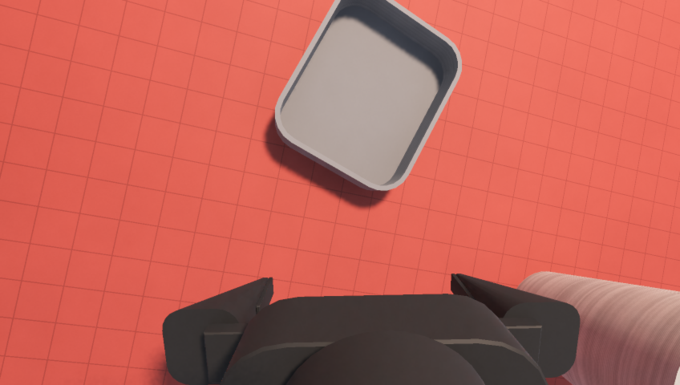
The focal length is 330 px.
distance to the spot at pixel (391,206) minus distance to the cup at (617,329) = 62 millimeters.
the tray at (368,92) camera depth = 218 millimeters.
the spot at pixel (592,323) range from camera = 175 millimeters.
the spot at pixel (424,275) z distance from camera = 229 millimeters.
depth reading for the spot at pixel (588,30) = 253 millimeters.
